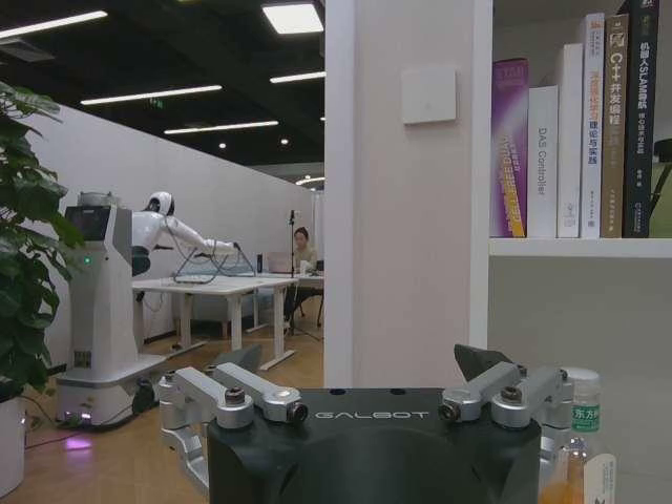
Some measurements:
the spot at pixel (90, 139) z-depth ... 3644 millimeters
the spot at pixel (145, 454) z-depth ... 2054 millimeters
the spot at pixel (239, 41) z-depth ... 5628 millimeters
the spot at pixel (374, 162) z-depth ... 703 millimeters
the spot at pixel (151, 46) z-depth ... 5870 millimeters
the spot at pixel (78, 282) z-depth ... 2306 millimeters
